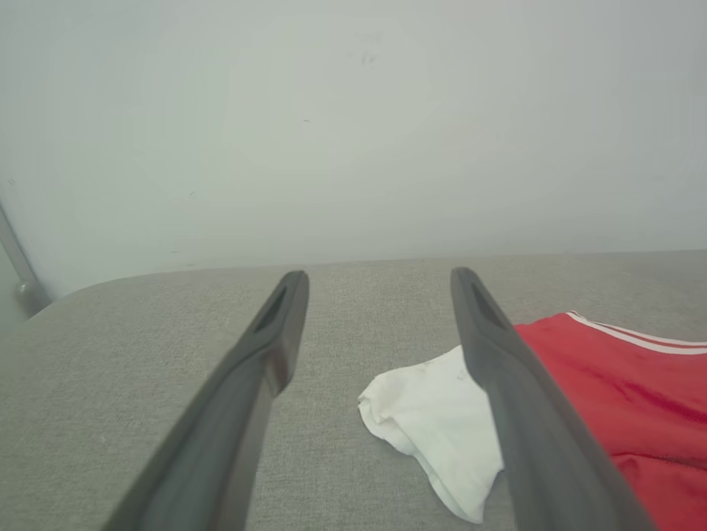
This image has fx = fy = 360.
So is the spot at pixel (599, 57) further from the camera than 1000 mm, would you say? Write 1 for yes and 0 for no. 0
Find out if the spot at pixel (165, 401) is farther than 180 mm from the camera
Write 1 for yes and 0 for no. 1
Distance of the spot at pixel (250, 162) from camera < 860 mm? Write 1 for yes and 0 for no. 1
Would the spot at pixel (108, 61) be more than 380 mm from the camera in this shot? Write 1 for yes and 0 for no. 1
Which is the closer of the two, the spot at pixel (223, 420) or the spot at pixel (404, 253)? the spot at pixel (223, 420)
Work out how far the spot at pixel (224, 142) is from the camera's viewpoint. 597 mm
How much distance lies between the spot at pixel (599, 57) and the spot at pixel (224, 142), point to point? 618 mm
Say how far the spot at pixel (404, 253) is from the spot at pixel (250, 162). 311 mm
